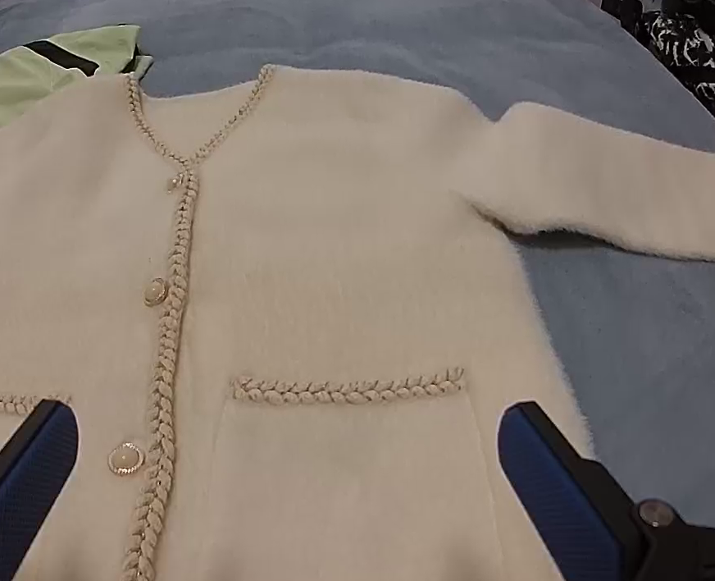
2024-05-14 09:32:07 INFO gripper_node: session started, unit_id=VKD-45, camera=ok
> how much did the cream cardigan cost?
Can't tell the price from the photo.
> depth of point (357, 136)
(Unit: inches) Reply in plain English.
From the look of it, point (357, 136) is 18.4 inches from the camera.
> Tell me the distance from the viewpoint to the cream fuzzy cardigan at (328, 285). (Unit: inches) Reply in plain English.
Along the camera's viewing axis, the cream fuzzy cardigan at (328, 285) is 14.0 inches out.
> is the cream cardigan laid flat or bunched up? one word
flat
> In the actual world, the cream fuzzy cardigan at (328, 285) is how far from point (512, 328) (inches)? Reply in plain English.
The real-world distance between the cream fuzzy cardigan at (328, 285) and point (512, 328) is approximately 5.2 inches.
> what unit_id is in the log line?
VKD-45
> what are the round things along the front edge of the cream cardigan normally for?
fastening the cardigan
